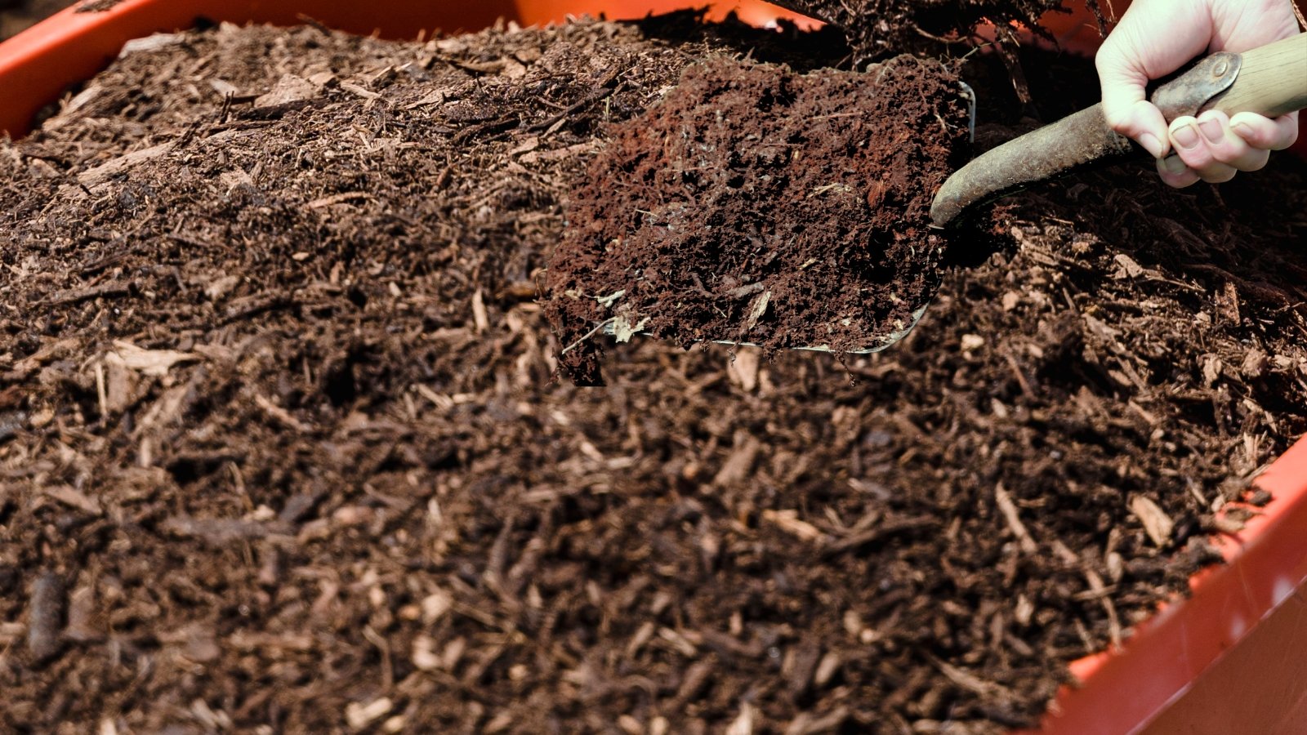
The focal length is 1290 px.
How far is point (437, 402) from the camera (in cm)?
58.1
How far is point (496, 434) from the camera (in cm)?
56.4
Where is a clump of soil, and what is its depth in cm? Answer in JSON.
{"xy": [764, 210], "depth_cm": 64.7}
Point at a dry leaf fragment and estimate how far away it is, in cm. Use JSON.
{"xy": [150, 358], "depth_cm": 60.4}
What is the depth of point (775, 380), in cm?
58.3
